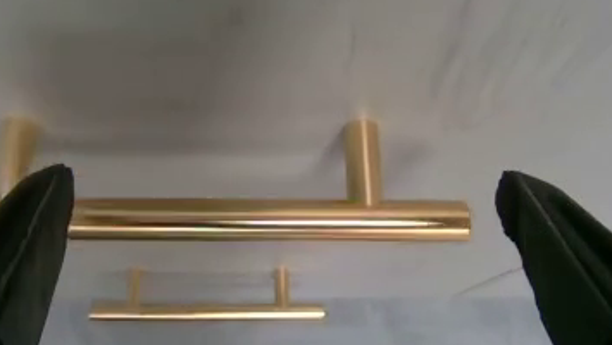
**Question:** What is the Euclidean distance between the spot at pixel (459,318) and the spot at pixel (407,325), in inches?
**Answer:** Around 1.8 inches.

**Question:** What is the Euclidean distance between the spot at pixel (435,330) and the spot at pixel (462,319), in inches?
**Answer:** Around 1.1 inches.

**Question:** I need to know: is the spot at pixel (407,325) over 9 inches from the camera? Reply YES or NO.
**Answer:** YES.

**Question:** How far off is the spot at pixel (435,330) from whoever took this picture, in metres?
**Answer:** Around 0.496 metres.

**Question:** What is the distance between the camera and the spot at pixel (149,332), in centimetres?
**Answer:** Around 46.4 centimetres.

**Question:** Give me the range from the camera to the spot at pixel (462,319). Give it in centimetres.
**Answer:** Around 50.2 centimetres.

